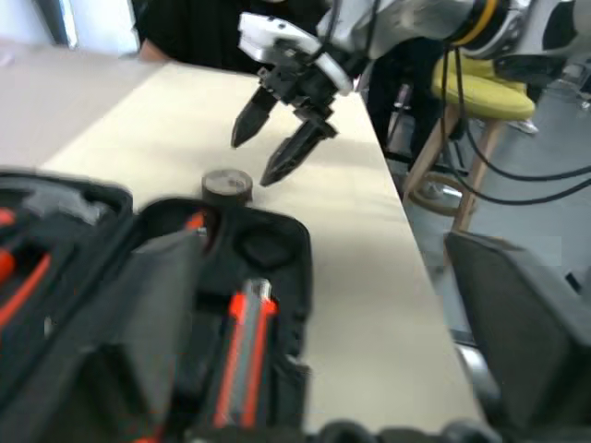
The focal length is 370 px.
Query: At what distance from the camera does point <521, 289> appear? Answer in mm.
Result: Approximately 70 millimetres.
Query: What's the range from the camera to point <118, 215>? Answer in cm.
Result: 27.1 centimetres.
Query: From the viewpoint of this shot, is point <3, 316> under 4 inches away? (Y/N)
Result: N.
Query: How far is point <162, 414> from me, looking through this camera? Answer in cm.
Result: About 7.5 centimetres from the camera.
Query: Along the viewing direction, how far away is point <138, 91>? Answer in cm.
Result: Roughly 53.1 centimetres.
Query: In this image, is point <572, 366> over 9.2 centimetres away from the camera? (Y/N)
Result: N.
